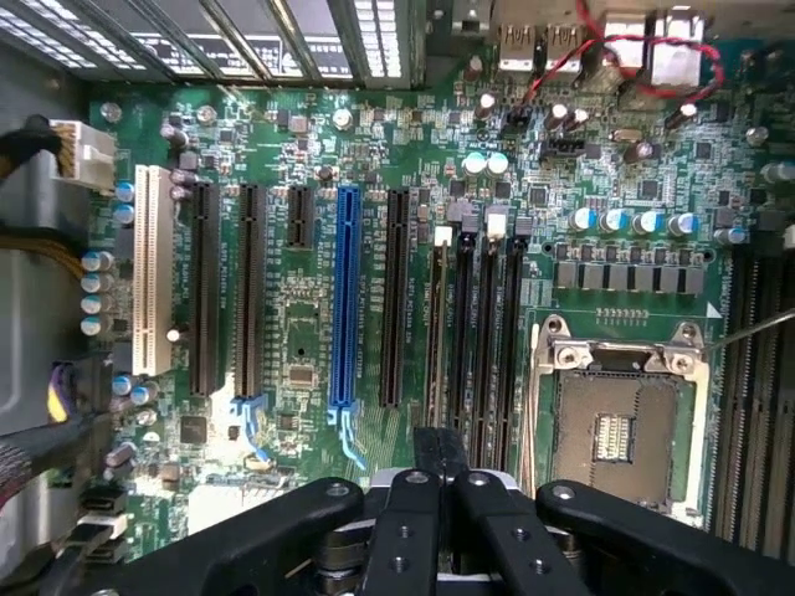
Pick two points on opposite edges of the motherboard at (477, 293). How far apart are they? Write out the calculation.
True span: about 27.0 cm
Endpoints: (87, 314), (731, 280)
Span in pixels = sqrt((731 - 87)^2 + (314 - 280)^2) = 645 px
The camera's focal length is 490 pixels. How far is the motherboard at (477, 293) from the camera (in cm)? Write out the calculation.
Depth = focal length * true span / span in pixels = 490 * 27.0 / 645 = 20.5 cm
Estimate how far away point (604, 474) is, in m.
0.207
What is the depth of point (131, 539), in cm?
21.7
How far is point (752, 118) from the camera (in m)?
0.198
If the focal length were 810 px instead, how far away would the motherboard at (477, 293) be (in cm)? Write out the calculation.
Depth = focal length * true span / span in pixels = 810 * 27.0 / 645 = 33.9 cm
